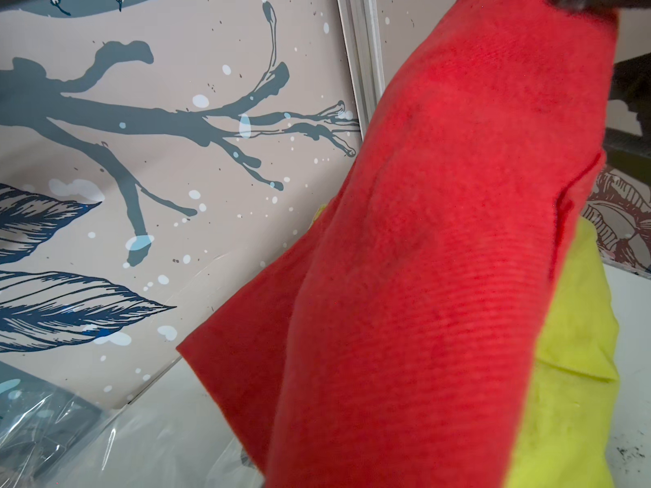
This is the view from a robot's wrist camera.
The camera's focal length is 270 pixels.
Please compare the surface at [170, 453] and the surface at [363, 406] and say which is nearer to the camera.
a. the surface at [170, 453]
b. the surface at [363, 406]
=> b.
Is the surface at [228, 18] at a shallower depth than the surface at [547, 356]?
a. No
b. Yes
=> a.
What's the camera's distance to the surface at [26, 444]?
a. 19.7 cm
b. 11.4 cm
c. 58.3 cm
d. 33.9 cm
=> d.
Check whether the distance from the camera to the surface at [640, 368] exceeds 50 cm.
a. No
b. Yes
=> a.
